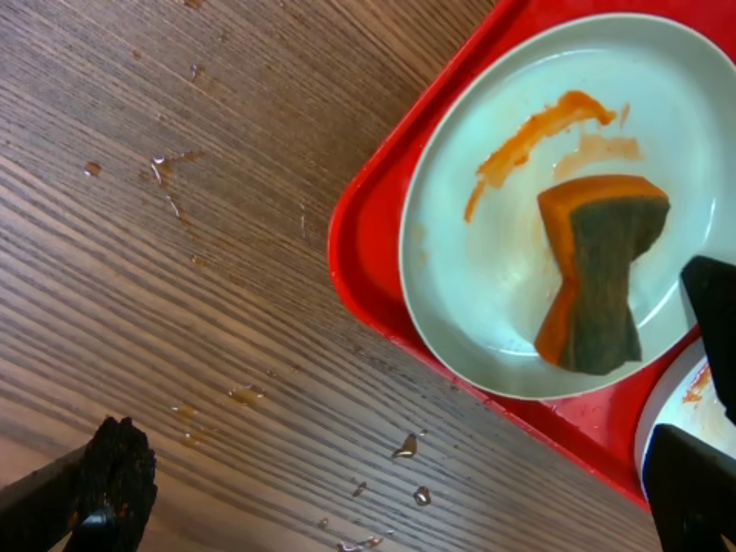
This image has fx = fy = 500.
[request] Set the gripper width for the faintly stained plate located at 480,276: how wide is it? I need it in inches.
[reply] approx. 7.1 in
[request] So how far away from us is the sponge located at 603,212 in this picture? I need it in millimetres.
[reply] approx. 213 mm
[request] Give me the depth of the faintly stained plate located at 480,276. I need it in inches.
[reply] approx. 9.7 in
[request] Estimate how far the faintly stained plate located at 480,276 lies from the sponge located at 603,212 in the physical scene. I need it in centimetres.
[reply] approx. 6.4 cm
